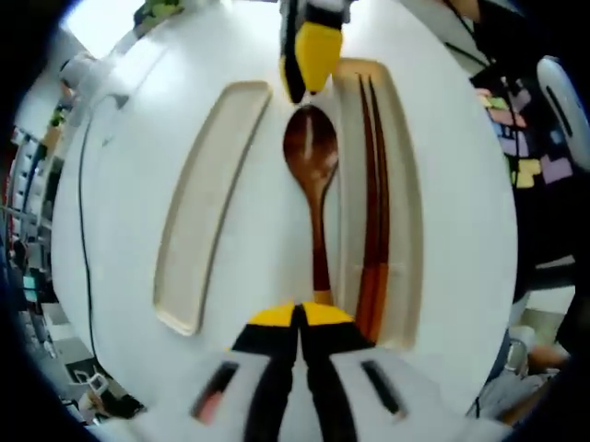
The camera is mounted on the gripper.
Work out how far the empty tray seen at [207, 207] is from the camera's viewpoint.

The empty tray seen at [207, 207] sits about 5.5 in away.

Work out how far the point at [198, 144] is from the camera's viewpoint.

The point at [198, 144] sits about 6.1 in away.

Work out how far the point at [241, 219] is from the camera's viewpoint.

The point at [241, 219] sits about 5.4 in away.

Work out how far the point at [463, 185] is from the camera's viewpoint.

The point at [463, 185] sits about 4.8 in away.

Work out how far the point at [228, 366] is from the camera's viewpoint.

The point at [228, 366] sits about 1.9 in away.

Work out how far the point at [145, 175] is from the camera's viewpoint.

The point at [145, 175] sits about 6.2 in away.

